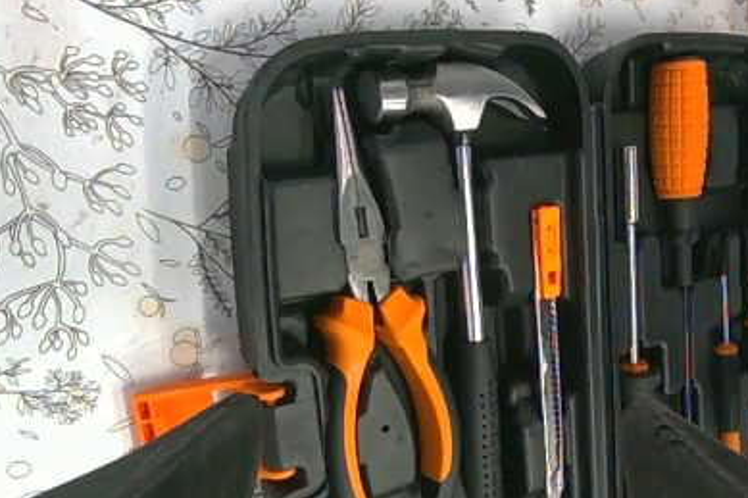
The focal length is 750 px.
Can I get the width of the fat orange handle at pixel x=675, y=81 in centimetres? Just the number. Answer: 2.6
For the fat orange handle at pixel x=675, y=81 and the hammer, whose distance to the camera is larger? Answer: fat orange handle
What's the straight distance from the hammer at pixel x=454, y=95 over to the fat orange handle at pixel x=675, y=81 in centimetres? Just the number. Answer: 11.8
